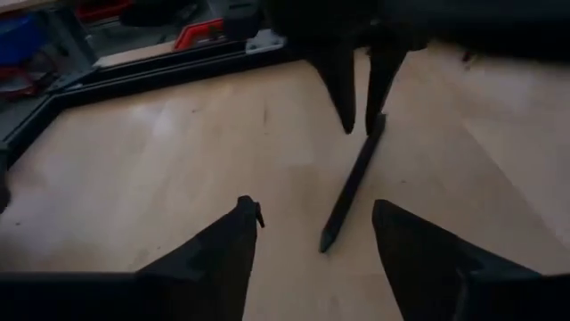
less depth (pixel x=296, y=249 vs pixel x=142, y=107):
pixel x=296, y=249
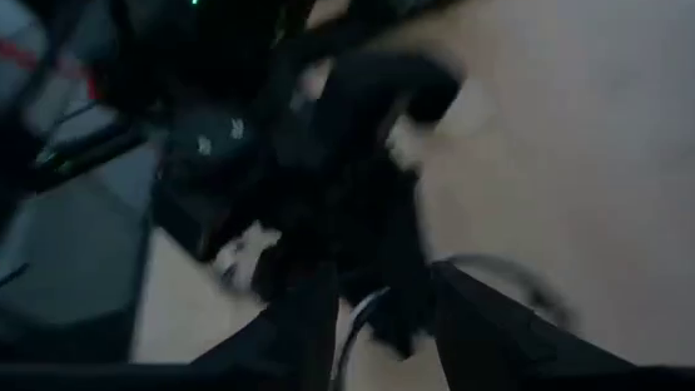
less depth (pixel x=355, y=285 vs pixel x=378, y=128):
pixel x=378, y=128
